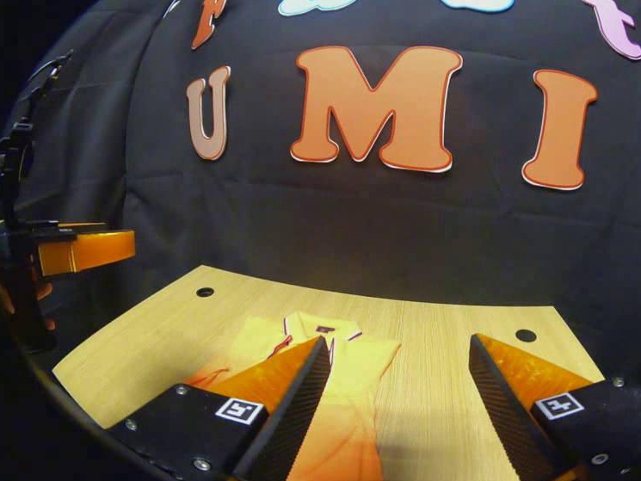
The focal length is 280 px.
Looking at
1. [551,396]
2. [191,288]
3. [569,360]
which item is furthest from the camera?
[191,288]

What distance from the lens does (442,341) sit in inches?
19.61

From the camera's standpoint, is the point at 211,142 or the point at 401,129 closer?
the point at 401,129

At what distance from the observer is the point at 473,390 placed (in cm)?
35.2

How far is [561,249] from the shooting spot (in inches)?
18.12

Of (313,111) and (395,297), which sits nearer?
(313,111)

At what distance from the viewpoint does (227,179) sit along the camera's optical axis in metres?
0.70

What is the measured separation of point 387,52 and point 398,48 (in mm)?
24

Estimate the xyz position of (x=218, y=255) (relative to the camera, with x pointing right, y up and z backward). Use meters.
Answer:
(-0.326, -0.054, -0.836)

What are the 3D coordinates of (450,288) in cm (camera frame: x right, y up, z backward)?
(31.2, -14.0, -61.4)

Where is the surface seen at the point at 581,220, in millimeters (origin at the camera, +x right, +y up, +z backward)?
(571, 43, -410)

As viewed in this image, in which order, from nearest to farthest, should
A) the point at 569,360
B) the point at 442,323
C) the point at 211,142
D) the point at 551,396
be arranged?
the point at 551,396
the point at 569,360
the point at 442,323
the point at 211,142

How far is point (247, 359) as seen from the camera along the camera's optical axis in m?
0.47

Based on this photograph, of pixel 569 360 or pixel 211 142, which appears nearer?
pixel 569 360

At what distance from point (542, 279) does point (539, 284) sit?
18 mm

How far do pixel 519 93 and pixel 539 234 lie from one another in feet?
1.17

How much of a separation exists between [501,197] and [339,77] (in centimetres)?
44.6

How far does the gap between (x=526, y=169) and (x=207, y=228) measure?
0.85 metres

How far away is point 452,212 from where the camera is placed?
0.53 metres

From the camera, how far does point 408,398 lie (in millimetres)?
365

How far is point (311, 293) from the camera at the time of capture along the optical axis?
723 millimetres

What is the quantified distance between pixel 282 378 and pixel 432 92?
0.55m

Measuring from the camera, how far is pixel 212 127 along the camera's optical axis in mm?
650
